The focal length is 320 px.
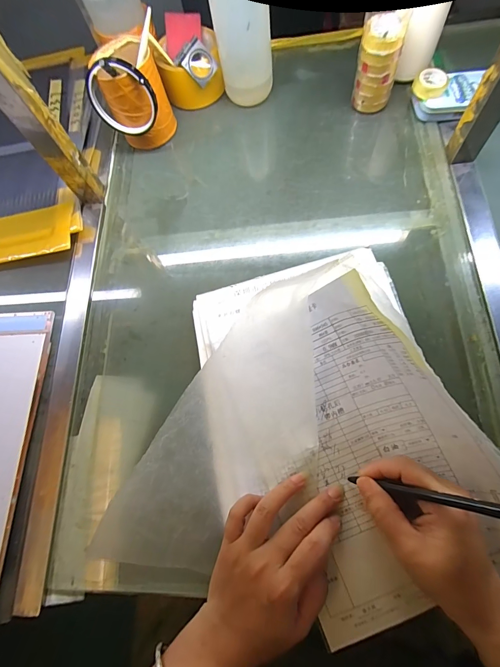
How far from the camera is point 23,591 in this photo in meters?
0.31

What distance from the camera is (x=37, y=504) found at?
1.113ft

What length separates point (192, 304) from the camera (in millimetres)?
389

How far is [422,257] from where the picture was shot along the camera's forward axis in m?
0.39

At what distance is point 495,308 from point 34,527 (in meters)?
0.54

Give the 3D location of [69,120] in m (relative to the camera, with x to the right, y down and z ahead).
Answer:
(-0.291, -0.343, 0.520)

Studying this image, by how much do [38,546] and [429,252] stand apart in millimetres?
536

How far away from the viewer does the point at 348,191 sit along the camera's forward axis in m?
0.42

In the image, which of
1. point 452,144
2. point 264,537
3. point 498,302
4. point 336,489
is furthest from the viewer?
point 452,144

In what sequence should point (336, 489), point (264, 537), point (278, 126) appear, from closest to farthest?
point (264, 537), point (336, 489), point (278, 126)

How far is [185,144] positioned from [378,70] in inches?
10.81

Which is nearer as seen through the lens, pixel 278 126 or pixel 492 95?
pixel 492 95

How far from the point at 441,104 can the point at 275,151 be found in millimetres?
222

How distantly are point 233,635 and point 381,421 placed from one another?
0.22 meters

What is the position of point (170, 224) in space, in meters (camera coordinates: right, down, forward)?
(-0.109, -0.150, 0.443)

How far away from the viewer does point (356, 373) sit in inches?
12.63

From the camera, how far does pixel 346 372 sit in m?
0.33

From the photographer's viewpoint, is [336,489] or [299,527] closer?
[299,527]

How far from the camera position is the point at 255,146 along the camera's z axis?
18.50 inches

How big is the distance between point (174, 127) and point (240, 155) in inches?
4.60

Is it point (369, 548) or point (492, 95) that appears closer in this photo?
point (369, 548)

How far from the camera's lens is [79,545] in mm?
326

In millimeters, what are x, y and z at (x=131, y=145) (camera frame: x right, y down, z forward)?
(-180, -285, 491)
